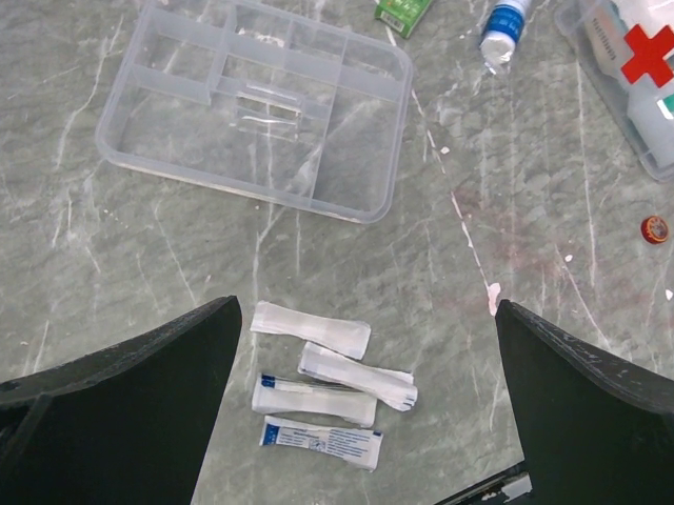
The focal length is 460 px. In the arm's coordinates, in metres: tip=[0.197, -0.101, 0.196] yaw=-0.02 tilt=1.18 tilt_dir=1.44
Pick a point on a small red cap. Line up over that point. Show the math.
Small red cap: pixel (654, 226)
Going straight down, the gripper lands at: (311, 348)
Error right in the picture ≈ 0.309 m
Error up in the picture ≈ 0.121 m
Picture right, in the arm's axes = (cos(yaw), sin(yaw)) = (cos(-0.02), sin(-0.02)) = (1.000, -0.020)
Picture up, in the arm's axes = (-sin(yaw), cos(yaw)) = (0.020, 1.000)
Move = error right * picture right + error up * picture up = 0.309 * (1.000, -0.020) + 0.121 * (0.020, 1.000) = (0.311, 0.115) m
Target = tip + move = (0.197, -0.101) + (0.311, 0.115) = (0.508, 0.014) m
Length of the move = sqrt(0.311^2 + 0.115^2) = 0.332 m
Lined up to begin with (within 0.02 m)? 0.332 >= 0.02, so no
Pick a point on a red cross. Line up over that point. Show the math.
Red cross: pixel (651, 49)
Going straight down, the gripper lands at: (311, 348)
Error right in the picture ≈ 0.269 m
Error up in the picture ≈ 0.256 m
Picture right, in the arm's axes = (cos(yaw), sin(yaw)) = (cos(-0.02), sin(-0.02)) = (1.000, -0.020)
Picture up, in the arm's axes = (-sin(yaw), cos(yaw)) = (0.020, 1.000)
Move = error right * picture right + error up * picture up = 0.269 * (1.000, -0.020) + 0.256 * (0.020, 1.000) = (0.274, 0.251) m
Target = tip + move = (0.197, -0.101) + (0.274, 0.251) = (0.471, 0.150) m
Length of the move = sqrt(0.274^2 + 0.251^2) = 0.372 m
Lined up to begin with (within 0.02 m)? 0.372 >= 0.02, so no
